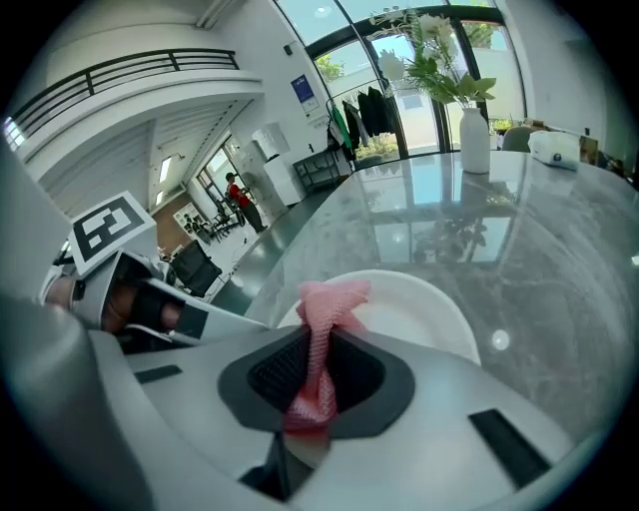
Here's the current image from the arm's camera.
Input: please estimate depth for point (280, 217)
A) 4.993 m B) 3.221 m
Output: B)
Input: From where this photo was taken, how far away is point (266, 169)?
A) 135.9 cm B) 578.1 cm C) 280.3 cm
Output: C)
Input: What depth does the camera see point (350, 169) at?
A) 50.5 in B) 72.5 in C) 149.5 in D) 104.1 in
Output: D)
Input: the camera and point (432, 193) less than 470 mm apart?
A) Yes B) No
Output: A)
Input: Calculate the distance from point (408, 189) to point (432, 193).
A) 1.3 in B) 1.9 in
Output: B)
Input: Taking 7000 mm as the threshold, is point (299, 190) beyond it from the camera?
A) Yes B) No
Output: B)
